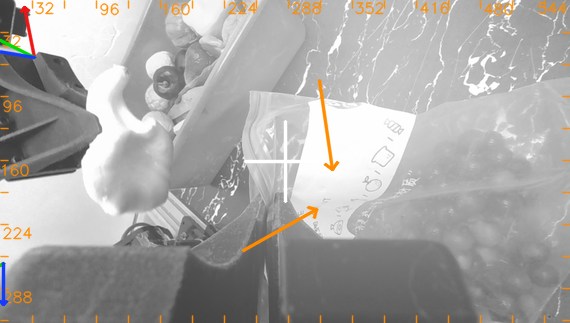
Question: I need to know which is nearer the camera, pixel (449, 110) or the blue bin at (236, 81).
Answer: Pixel (449, 110)

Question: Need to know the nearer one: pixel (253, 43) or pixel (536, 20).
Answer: Pixel (536, 20)

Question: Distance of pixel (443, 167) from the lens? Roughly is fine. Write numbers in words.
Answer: Thirty centimetres

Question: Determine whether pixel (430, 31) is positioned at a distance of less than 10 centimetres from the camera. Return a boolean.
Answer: False

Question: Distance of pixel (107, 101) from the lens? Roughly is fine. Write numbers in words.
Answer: Nineteen centimetres

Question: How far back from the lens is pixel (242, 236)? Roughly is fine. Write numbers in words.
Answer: Nine centimetres

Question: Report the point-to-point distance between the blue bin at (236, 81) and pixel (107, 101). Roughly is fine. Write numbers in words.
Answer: Twenty-three centimetres

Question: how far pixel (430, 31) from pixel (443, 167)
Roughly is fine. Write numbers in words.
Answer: Fifteen centimetres

